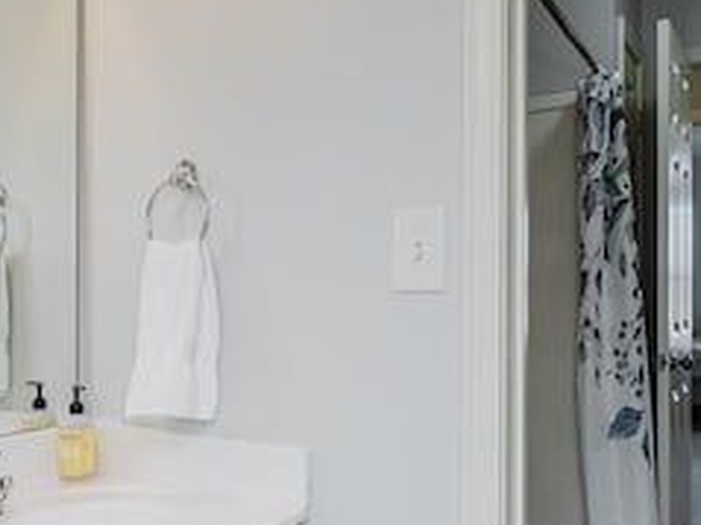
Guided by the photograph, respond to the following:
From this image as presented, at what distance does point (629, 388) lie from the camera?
8.02ft

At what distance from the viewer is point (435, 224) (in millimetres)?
1251

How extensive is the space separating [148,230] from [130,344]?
24cm

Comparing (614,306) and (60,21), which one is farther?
(614,306)

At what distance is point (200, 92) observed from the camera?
58.5 inches

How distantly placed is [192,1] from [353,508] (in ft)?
3.23

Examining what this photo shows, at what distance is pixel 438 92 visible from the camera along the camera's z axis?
1268mm

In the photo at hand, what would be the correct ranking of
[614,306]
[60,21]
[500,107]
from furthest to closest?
[614,306] → [60,21] → [500,107]

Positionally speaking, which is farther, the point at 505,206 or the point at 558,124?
the point at 558,124

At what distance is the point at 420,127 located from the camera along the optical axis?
4.20 ft

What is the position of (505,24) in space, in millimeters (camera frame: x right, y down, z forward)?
(235, -359, 1244)

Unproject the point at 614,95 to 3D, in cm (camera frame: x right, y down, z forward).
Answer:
(83, -52, 256)

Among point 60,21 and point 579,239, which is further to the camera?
point 579,239

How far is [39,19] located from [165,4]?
10.6 inches

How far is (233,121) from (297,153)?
15 centimetres

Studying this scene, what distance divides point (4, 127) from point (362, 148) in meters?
0.72

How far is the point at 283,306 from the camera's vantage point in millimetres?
1375

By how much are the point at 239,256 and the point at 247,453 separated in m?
0.36

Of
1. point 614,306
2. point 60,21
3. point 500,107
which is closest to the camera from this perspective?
point 500,107

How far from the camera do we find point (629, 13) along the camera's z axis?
344cm

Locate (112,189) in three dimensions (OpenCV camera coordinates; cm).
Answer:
(-48, -14, 157)

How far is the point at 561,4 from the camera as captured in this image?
3.12m

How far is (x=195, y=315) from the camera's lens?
139 cm
